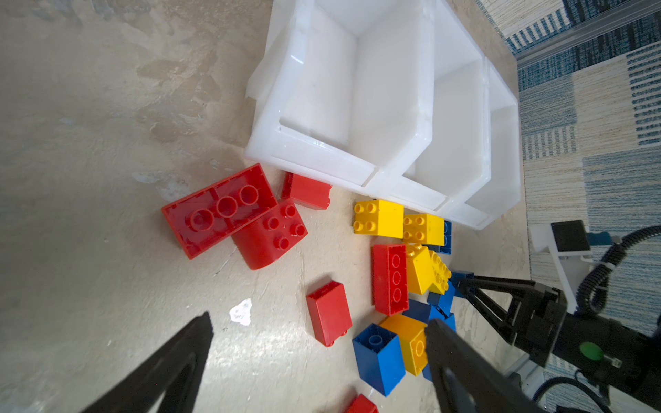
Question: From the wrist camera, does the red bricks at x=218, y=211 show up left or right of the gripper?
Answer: left

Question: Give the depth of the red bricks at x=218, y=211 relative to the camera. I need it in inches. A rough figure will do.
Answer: approximately 6 inches

